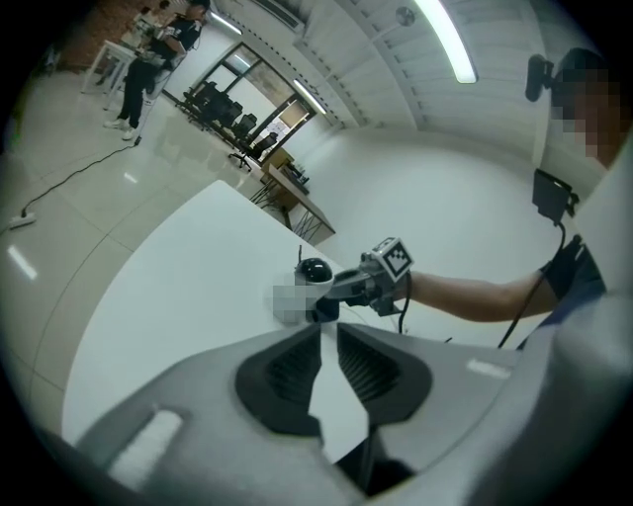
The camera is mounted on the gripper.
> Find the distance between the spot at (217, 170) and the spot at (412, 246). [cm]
298.4 centimeters
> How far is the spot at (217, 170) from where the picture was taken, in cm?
200.9 centimeters
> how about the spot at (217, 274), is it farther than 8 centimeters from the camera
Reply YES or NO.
YES
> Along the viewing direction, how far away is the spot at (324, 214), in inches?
82.3 inches
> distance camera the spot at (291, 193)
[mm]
1391 millimeters
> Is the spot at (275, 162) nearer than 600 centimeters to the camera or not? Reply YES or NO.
YES
